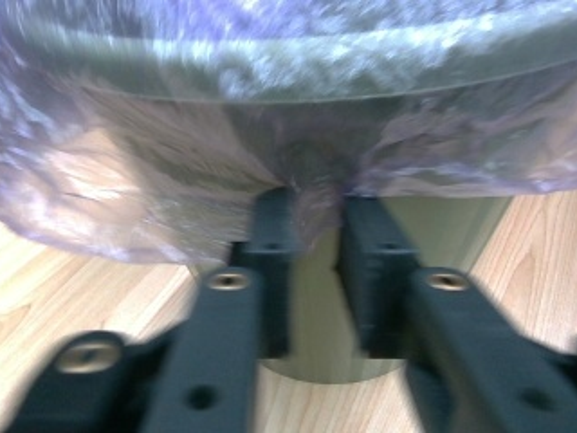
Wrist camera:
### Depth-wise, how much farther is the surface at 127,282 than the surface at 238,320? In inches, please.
8.8

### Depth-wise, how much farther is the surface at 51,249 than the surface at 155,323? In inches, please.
2.3

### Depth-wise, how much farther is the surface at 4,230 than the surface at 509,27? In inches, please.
10.7

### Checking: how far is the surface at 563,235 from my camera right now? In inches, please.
11.5

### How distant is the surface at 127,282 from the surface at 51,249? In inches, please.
3.3

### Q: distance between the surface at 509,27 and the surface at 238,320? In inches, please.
2.8

